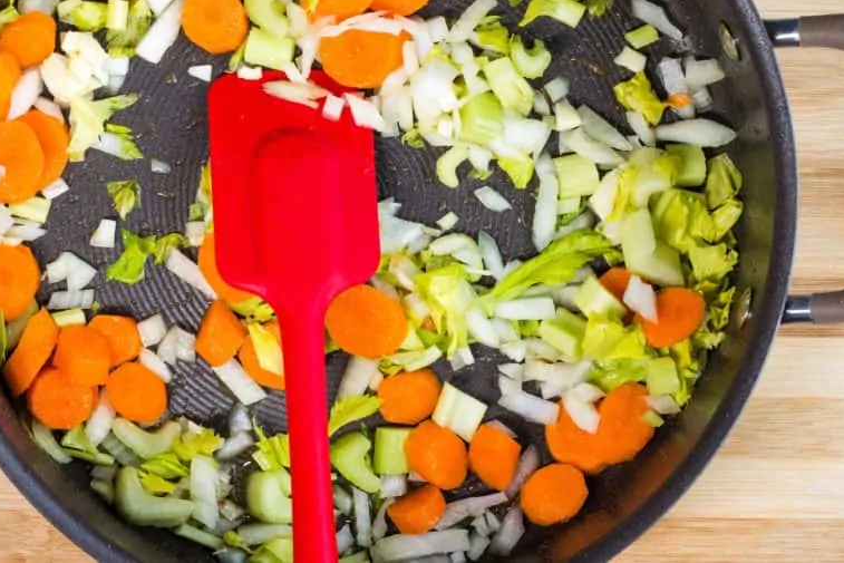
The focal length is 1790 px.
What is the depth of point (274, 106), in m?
0.61
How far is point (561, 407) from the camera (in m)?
0.62
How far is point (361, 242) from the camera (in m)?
0.59
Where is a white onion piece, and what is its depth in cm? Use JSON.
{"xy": [696, 133], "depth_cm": 61.1}
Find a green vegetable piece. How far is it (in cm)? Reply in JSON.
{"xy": [147, 503], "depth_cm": 60.4}
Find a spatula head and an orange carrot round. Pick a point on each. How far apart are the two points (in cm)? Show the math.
Spatula head: pixel (291, 193), depth ≈ 58.2 cm
Orange carrot round: pixel (361, 56), depth ≈ 60.1 cm
Offset across the image ≈ 5.1 cm
Depth offset = 60.1 - 58.2 = 1.9 cm
Straight-line distance = √(offset across the image² + depth offset²) = √(5.1² + 1.9²) = 5.4 cm
